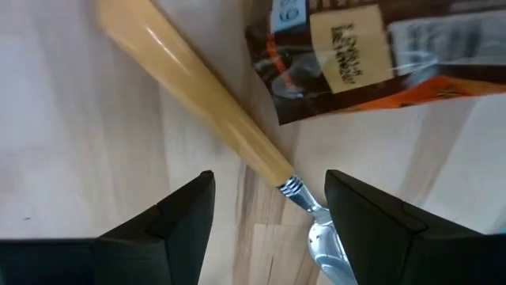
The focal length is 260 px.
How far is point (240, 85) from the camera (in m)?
0.102
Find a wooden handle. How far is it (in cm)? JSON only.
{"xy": [136, 24], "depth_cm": 9.0}
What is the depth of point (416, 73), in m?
0.062
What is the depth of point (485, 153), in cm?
11.7
